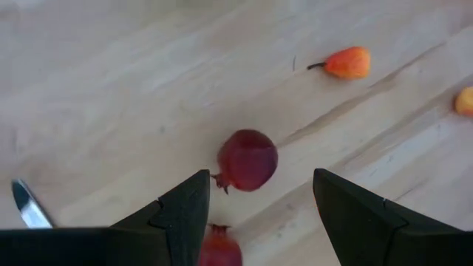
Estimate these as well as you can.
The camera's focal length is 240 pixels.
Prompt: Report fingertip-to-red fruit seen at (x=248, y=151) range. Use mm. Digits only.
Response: 70

